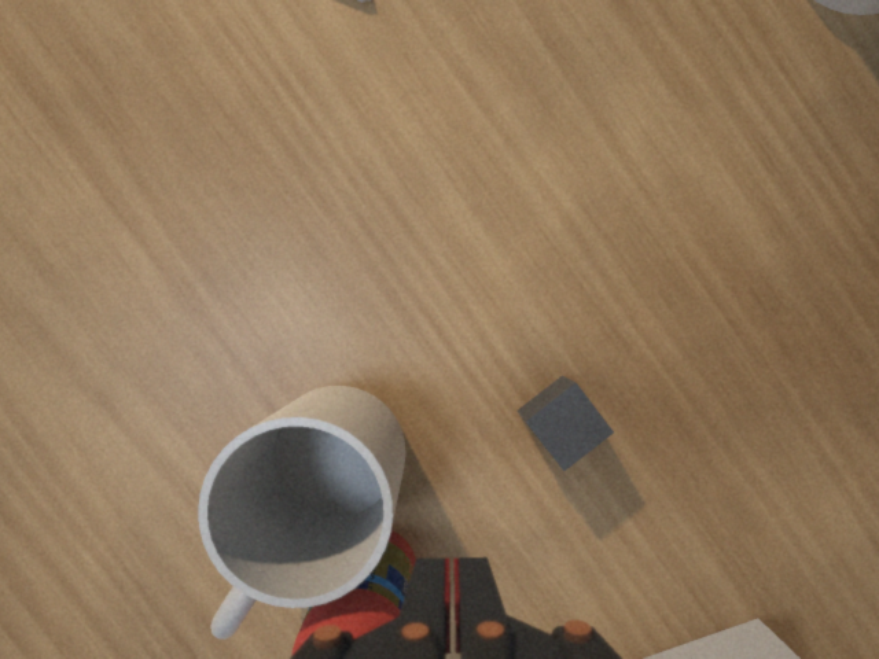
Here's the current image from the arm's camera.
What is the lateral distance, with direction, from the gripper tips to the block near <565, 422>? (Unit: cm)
Right: 5.1 cm.

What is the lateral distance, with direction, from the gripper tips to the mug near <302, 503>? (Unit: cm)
Left: 7.0 cm.

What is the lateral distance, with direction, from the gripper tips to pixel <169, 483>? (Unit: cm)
Left: 13.4 cm.

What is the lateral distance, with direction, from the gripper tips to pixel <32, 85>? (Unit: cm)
Left: 19.4 cm.

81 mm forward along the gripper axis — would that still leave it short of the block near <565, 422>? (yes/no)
Yes.

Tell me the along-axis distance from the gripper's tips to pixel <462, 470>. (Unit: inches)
5.8 in.

